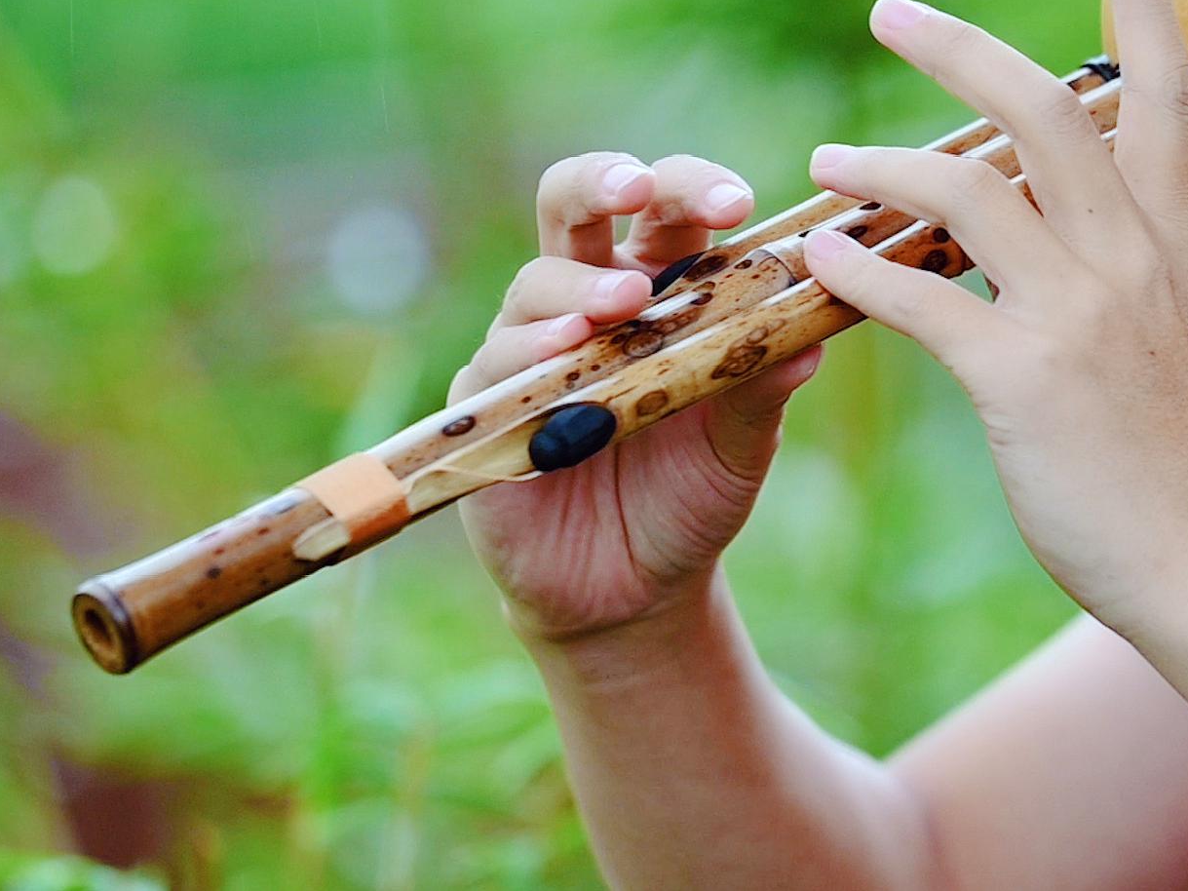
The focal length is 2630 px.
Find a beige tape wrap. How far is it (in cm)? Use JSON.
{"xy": [354, 504], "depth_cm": 59.7}
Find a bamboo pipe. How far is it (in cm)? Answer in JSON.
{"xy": [539, 398], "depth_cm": 63.3}
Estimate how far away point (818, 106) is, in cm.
113.4
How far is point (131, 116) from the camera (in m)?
1.158
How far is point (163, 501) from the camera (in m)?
1.132
